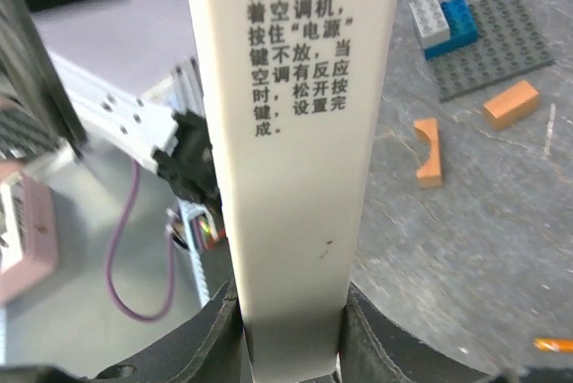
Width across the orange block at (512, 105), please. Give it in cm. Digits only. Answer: 3.6
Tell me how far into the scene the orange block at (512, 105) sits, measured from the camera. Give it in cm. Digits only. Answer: 45.5
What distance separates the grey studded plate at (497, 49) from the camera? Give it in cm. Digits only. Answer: 50.5
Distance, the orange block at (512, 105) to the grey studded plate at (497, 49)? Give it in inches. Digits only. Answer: 3.8
